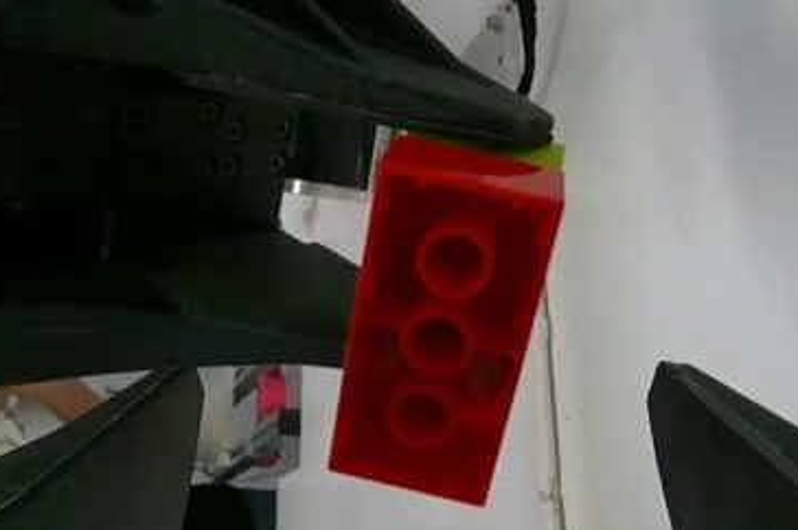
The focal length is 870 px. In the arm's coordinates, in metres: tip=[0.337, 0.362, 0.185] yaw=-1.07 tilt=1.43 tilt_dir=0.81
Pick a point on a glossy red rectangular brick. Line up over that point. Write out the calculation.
Glossy red rectangular brick: at (461, 233)
Spot straight below the gripper: (490, 387)
Error right in the picture ≈ 0.014 m, ignoring height (the point only appears left of the landing spot because of the viewpoint)
Error up in the picture ≈ 0.022 m
Picture right, in the arm's axes = (cos(yaw), sin(yaw)) = (cos(-1.07), sin(-1.07)) = (0.480, -0.877)
Picture up, in the arm's axes = (-sin(yaw), cos(yaw)) = (0.877, 0.480)
Move = error right × picture right + error up × picture up = 0.014 × (0.480, -0.877) + 0.022 × (0.877, 0.480) = (0.026, -0.002) m
New position = tip + move = (0.337, 0.362) + (0.026, -0.002) = (0.363, 0.360) m
Distance to move = √(0.026² + (-0.002)²) = 0.026 m
Lined up before the move (within 0.02 m)? 0.026 ≥ 0.02, so no
